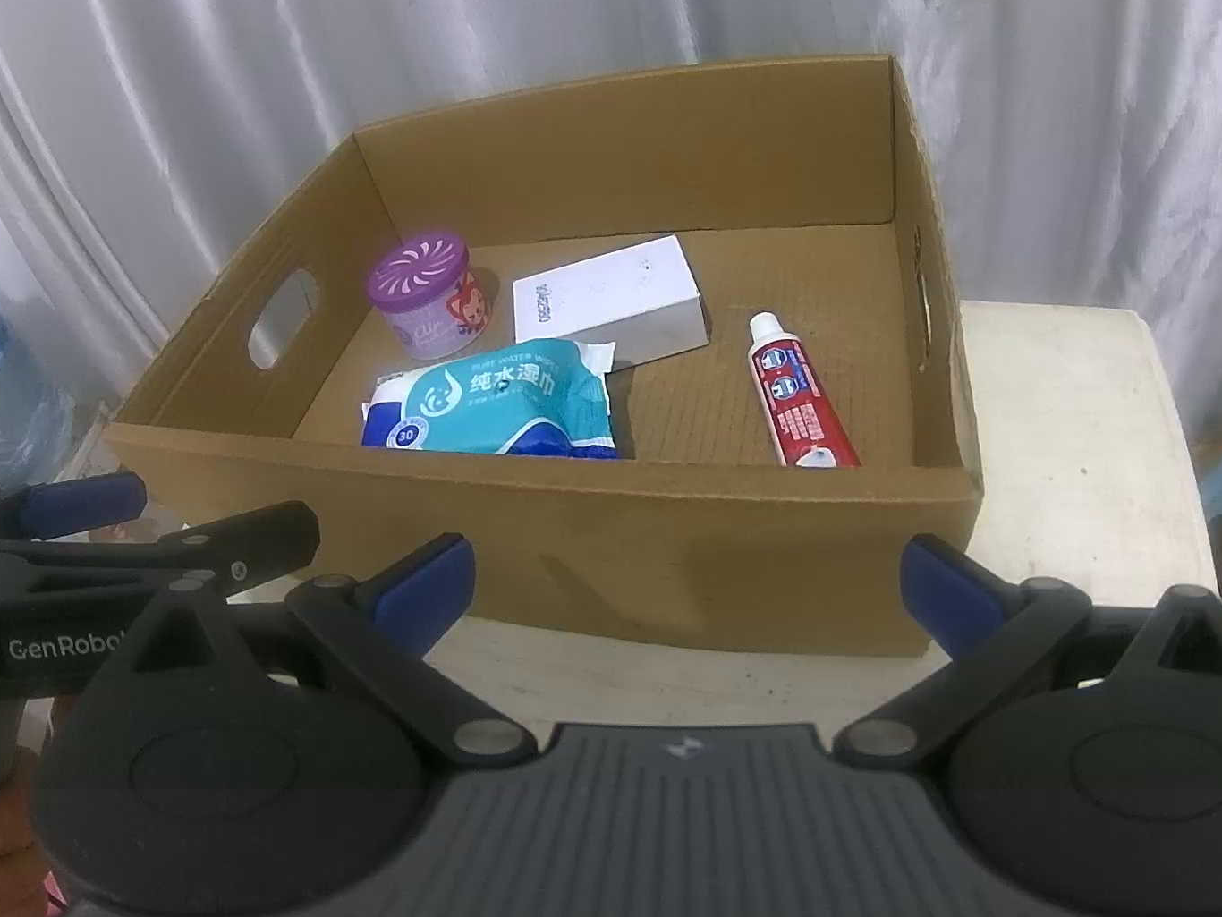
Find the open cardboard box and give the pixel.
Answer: (x=639, y=543)
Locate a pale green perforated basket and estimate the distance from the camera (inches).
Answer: Pale green perforated basket not visible
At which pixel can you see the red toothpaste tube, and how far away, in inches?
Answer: (x=798, y=410), 10.9 inches
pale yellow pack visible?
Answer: No
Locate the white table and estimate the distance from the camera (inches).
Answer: (x=1075, y=419), 11.2 inches
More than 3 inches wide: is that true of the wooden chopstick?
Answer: Not in this picture
